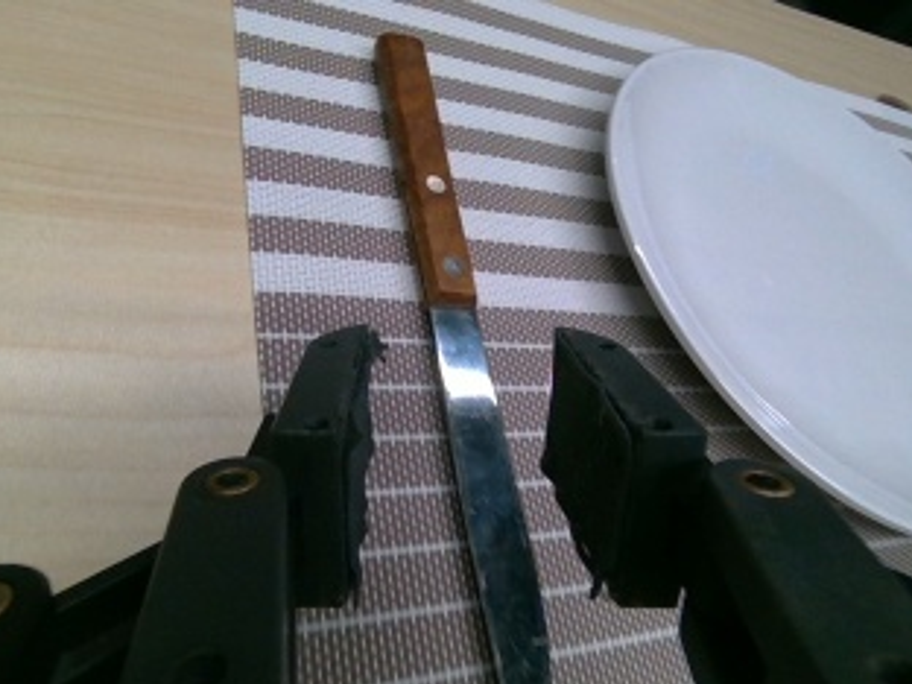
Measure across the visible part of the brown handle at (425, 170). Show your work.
Actual span ≈ 1.4 cm
Opposite edges: (399, 177), (447, 166)
Span in the image = √((447 − 399)² + (177 − 166)²) = 49 px
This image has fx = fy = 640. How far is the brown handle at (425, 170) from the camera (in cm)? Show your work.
Distance = focal length × actual span ÷ span in the image = 640 × 1.4 ÷ 49 = 18.3 cm
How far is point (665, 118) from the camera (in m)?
0.235
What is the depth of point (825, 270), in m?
0.240
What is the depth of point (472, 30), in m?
0.235
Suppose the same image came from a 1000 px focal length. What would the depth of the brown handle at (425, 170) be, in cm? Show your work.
Distance = focal length × actual span ÷ span in the image = 1000 × 1.4 ÷ 49 = 28.6 cm
